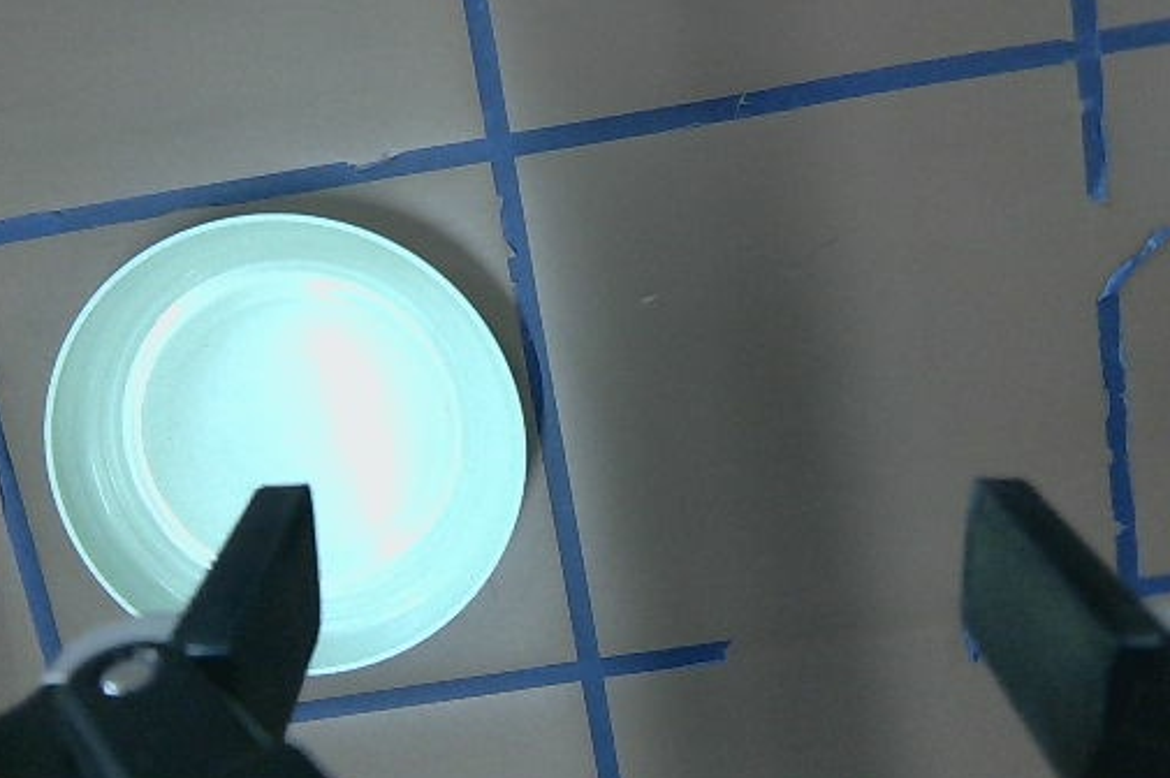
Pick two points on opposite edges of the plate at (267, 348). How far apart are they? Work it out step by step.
Actual size ~ 19.8 cm
Opposite edges: (58, 357), (517, 511)
Apparent size = sqrt((517 - 58)**2 + (511 - 357)**2) = 484 px
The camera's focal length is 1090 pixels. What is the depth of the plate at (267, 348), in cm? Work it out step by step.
Depth = focal length * actual size / apparent size = 1090 * 19.8 / 484 = 44.6 cm
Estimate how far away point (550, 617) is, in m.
0.482
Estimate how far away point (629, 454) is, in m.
0.467
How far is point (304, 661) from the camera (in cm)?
14.0
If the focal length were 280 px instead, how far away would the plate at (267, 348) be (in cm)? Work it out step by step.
Depth = focal length * actual size / apparent size = 280 * 19.8 / 484 = 11.5 cm
